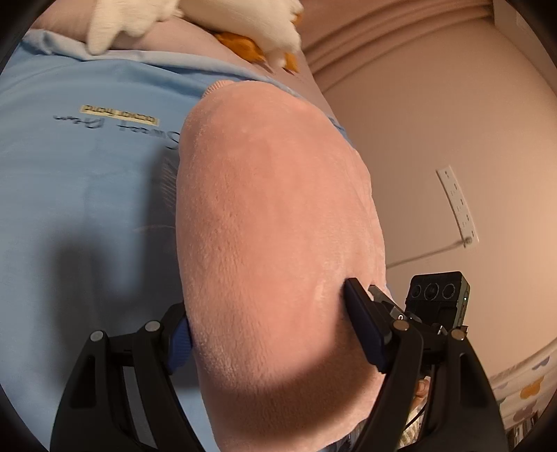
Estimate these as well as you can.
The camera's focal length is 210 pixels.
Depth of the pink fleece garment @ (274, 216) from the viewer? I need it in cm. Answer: Approximately 10.2 cm
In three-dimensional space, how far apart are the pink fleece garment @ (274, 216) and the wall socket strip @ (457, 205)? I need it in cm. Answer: Approximately 111.0 cm
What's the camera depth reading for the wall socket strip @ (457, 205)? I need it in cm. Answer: Approximately 77.1 cm
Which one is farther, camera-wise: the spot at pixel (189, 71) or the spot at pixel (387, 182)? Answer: The spot at pixel (387, 182)
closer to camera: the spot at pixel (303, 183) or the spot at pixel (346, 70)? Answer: The spot at pixel (303, 183)
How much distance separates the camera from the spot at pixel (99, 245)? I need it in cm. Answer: Approximately 12.9 cm
